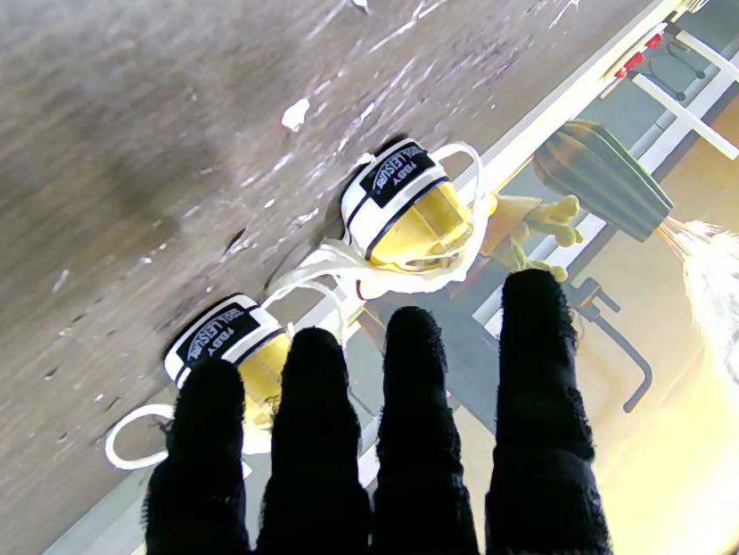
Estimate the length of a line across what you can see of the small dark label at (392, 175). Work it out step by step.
True size ≈ 4.0 cm
Edge pixels: (369, 195), (423, 150)
Apparent size = √((423 - 369)² + (195 - 150)²) = 70 px
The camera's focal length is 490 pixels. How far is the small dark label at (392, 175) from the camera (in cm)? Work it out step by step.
Distance from the camera = focal length × true size / apparent size = 490 × 4.0 / 70 = 28.0 cm
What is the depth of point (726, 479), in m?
0.620
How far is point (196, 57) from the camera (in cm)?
10.8
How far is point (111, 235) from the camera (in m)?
0.139
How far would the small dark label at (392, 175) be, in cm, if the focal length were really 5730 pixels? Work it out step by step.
Distance from the camera = focal length × true size / apparent size = 5730 × 4.0 / 70 = 327.4 cm
